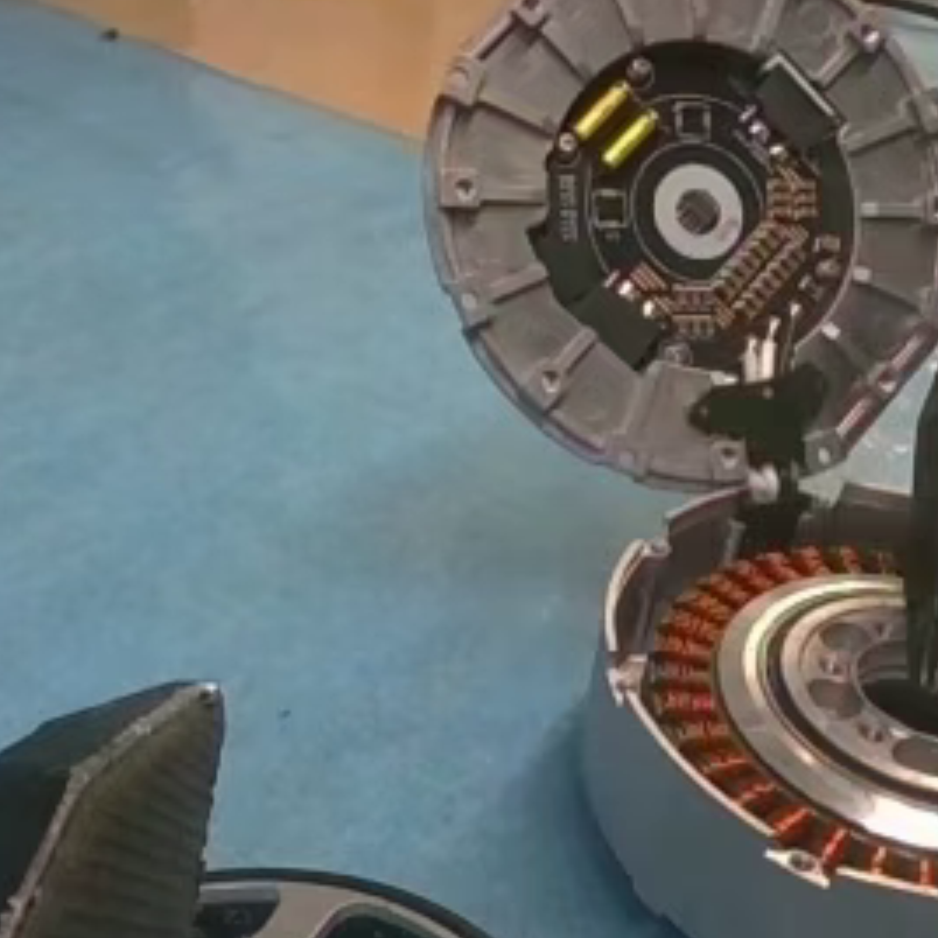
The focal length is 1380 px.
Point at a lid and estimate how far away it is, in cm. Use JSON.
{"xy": [684, 155], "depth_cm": 23.0}
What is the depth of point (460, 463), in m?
0.28
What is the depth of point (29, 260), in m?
0.33
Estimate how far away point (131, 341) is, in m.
0.31
